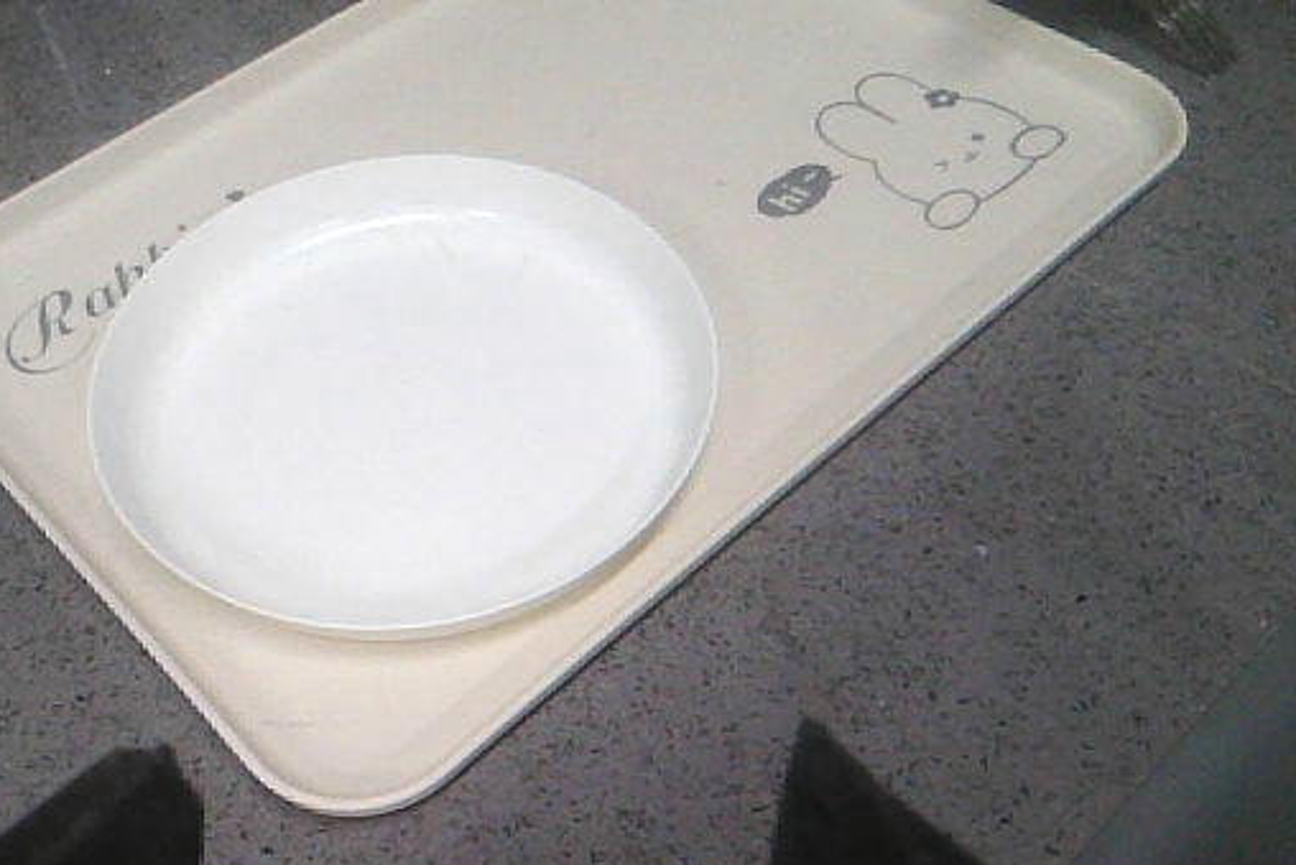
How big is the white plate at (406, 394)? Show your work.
Actual size ≈ 18.0 cm
Edges: (93, 395), (713, 395)
Apparent size = 713 - 93 = 620 px
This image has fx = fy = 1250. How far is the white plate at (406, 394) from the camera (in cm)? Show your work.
Distance from the camera = focal length * actual size / apparent size = 1250 * 18.0 / 620 = 36.3 cm
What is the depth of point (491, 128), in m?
0.456
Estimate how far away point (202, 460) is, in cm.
37.0
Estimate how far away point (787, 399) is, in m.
0.372
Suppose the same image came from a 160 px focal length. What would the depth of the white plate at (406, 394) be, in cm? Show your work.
Distance from the camera = focal length * actual size / apparent size = 160 * 18.0 / 620 = 4.6 cm
